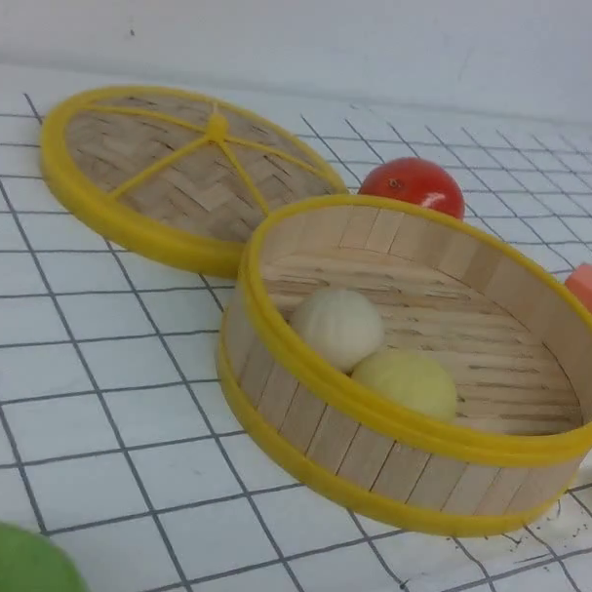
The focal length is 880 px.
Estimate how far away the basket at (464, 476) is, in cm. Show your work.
Actual size ≈ 18.9 cm
Edges: (237, 281), (584, 454)
Apparent size = √((584 - 237)² + (454 - 281)²) = 388 px
Depth = focal length × actual size / apparent size = 880 × 18.9 / 388 = 42.9 cm
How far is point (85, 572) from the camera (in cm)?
35.2
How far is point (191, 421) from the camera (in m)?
0.436
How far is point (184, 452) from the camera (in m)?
0.419
